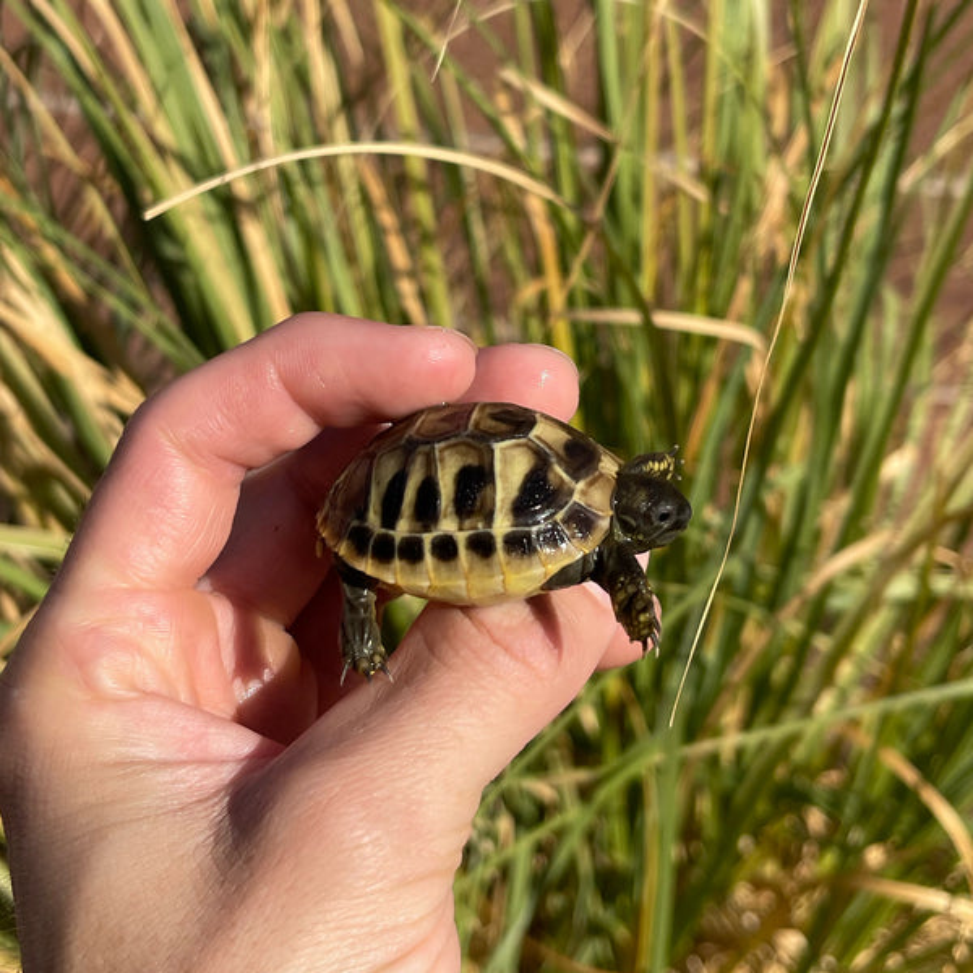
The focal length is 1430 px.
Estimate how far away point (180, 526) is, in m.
0.20
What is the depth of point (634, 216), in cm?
25.2
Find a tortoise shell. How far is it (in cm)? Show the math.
Pixel: (471, 503)
Opposite edges: (318, 522), (613, 484)
Span in pixels = √((613 - 318)² + (522 - 484)²) = 297 px
Actual span ≈ 4.2 cm
Depth = focal length × actual span / span in pixels = 1430 × 4.2 / 297 = 20.2 cm
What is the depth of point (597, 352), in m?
0.26
